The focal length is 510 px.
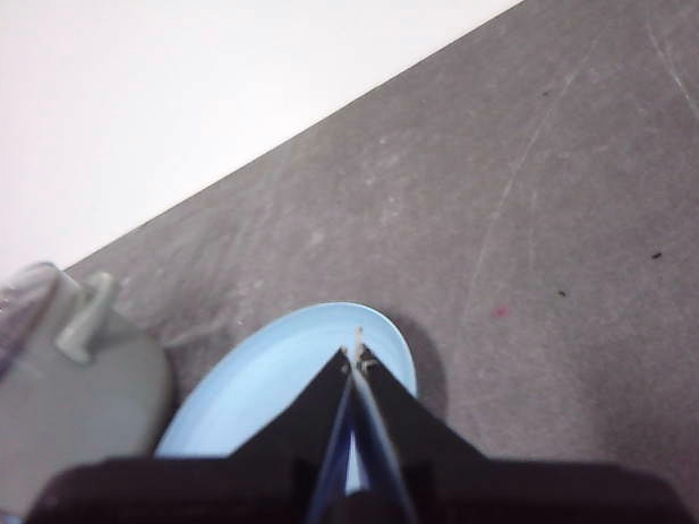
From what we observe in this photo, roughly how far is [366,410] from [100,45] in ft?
2.65

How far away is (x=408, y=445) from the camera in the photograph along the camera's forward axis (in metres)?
0.08

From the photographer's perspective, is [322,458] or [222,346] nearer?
[322,458]

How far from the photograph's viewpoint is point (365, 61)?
2.420 feet

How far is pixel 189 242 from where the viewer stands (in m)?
0.71

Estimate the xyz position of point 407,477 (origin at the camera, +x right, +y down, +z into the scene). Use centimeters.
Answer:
(0.8, 3.0, 7.1)

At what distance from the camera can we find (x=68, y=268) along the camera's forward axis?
3.253ft

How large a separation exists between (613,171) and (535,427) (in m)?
0.20

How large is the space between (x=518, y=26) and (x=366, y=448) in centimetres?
64.1

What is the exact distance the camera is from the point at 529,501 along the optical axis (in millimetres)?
53

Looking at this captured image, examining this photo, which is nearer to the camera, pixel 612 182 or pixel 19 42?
pixel 612 182

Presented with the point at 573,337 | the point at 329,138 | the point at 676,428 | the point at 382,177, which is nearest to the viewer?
the point at 676,428

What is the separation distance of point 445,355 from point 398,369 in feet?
0.10

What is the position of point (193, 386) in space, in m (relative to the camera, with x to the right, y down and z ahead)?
(-0.136, 0.108, 0.446)

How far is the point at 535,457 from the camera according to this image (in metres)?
0.24

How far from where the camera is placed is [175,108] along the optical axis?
2.606 ft

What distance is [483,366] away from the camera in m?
0.29

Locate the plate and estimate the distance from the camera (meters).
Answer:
(279, 381), 0.375 meters
